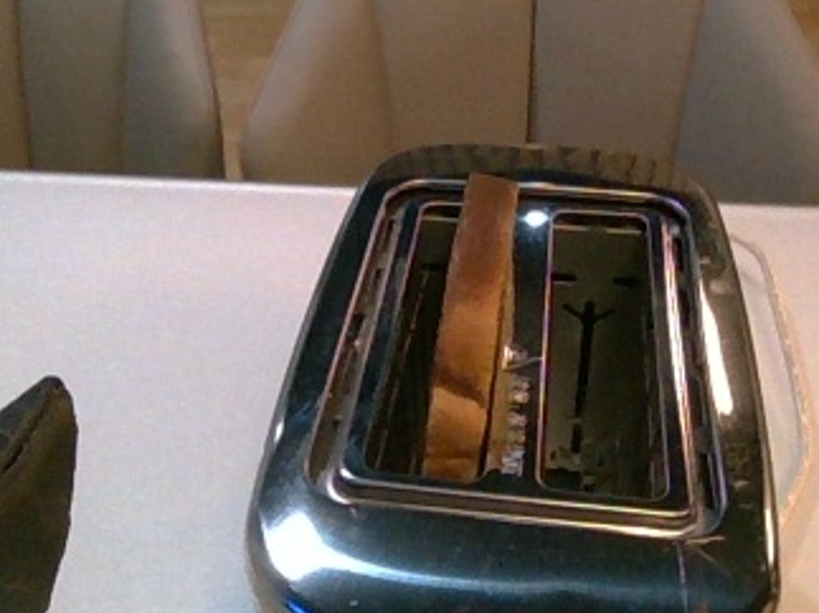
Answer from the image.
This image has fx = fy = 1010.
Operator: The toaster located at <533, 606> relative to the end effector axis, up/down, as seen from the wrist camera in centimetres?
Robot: Down: 15.2 cm
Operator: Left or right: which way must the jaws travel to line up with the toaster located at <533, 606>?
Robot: Right
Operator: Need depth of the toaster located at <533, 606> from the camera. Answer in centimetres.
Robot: 25.9 cm
